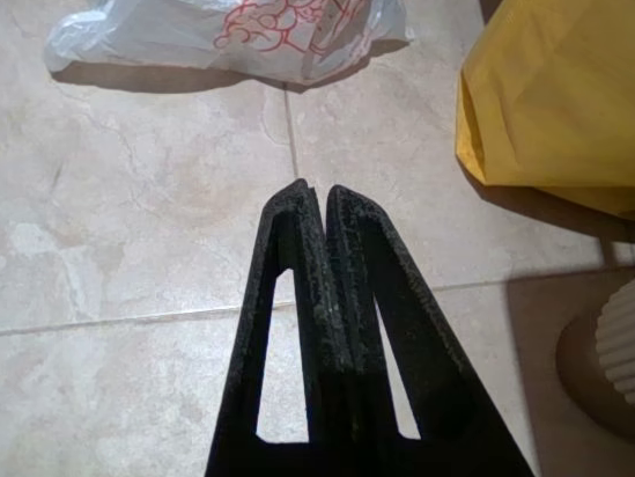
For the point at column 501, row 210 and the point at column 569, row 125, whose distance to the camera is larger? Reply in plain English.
Depth comparison of the point at column 501, row 210 and the point at column 569, row 125: the farther is the point at column 501, row 210.
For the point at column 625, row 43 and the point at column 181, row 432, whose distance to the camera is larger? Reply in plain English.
Depth comparison of the point at column 625, row 43 and the point at column 181, row 432: the farther is the point at column 181, row 432.
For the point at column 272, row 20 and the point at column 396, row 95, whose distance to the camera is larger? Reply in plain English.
Depth comparison of the point at column 272, row 20 and the point at column 396, row 95: the farther is the point at column 396, row 95.
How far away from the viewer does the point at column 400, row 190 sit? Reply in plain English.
Along the camera's viewing axis, the point at column 400, row 190 is 28.1 in out.
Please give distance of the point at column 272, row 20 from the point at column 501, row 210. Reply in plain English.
Measured in 3D, the distance from the point at column 272, row 20 to the point at column 501, row 210 is 11.0 in.
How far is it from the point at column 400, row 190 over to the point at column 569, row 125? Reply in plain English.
The point at column 400, row 190 and the point at column 569, row 125 sit about 7.1 in from each other.
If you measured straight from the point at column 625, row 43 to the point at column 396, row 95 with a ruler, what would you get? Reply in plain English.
The segment joining the point at column 625, row 43 and the point at column 396, row 95 has a length of 11.0 in.
